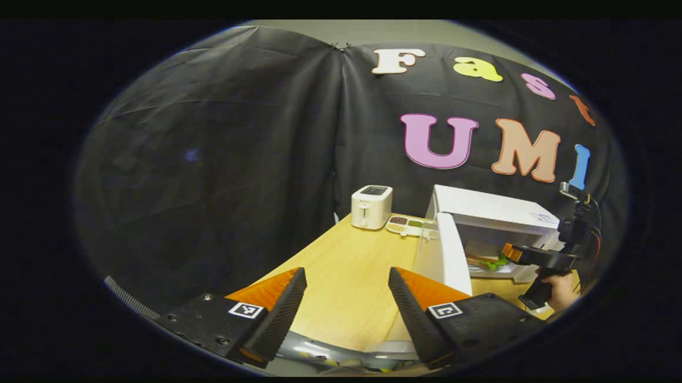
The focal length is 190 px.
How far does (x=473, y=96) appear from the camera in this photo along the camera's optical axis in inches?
22.05

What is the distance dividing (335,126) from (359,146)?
16.4 cm

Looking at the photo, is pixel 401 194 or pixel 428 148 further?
pixel 401 194

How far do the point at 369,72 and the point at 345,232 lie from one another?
0.874 metres

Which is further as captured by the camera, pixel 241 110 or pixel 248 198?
pixel 248 198

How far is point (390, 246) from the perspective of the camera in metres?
0.573

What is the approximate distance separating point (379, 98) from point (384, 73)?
0.157 metres

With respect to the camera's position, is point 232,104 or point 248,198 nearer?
point 232,104

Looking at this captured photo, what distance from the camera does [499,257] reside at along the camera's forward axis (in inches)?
13.18

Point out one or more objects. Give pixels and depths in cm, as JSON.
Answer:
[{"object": "white toaster", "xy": [371, 206], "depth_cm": 66.3}, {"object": "sandwich", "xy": [488, 257], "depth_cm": 34.3}, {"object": "wooden table", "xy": [348, 279], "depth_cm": 40.9}, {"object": "microwave", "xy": [493, 213], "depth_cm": 30.8}]

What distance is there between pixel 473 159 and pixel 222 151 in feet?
3.034

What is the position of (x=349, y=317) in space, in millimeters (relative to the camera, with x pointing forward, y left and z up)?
(288, -14, -282)

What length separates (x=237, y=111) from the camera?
486mm

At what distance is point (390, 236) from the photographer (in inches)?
25.41

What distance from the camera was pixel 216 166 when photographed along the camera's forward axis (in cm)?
47.6

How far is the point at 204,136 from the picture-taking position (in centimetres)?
41.8

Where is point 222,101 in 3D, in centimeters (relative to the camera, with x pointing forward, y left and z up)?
(43.1, 36.8, 32.3)

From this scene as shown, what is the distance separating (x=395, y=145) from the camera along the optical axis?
2.623ft
